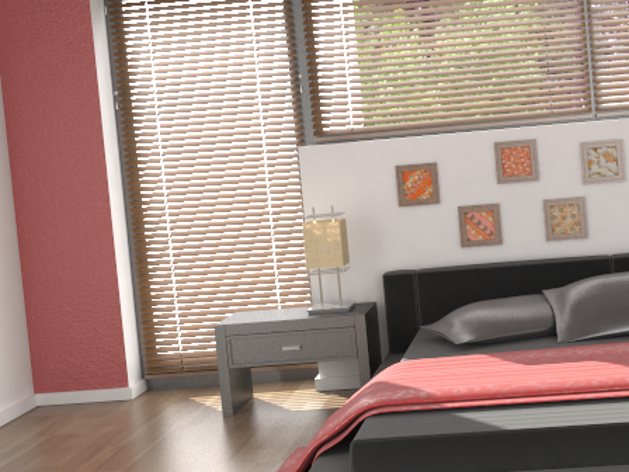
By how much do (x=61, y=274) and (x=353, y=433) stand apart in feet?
8.35

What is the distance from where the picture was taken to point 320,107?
6.31 meters

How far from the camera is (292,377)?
651 centimetres

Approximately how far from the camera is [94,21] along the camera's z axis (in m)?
6.36

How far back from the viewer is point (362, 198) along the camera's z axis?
6048 mm

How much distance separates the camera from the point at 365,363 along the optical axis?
18.6 feet

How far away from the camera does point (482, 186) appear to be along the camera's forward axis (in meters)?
5.94

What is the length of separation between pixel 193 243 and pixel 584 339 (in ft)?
7.59

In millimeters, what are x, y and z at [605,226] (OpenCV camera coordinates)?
(1388, -42, 5845)

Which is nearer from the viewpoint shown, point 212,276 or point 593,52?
point 593,52

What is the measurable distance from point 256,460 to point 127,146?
2226 millimetres

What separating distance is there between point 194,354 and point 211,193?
84 centimetres

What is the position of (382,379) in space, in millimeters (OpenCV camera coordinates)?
(244, 513, 4452)

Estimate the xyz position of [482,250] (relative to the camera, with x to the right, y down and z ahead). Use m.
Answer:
(0.81, 0.07, 5.96)

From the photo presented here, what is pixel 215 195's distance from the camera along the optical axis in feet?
21.2

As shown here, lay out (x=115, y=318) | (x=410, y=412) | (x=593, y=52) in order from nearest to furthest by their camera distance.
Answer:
(x=410, y=412) < (x=593, y=52) < (x=115, y=318)

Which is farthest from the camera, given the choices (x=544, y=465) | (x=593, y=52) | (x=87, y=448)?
(x=593, y=52)

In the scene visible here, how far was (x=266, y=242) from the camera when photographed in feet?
21.1

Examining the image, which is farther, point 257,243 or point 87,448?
point 257,243

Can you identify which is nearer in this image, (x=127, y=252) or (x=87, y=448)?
(x=87, y=448)

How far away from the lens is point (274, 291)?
21.2ft

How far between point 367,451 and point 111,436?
2.15 m

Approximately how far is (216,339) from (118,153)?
1315 mm
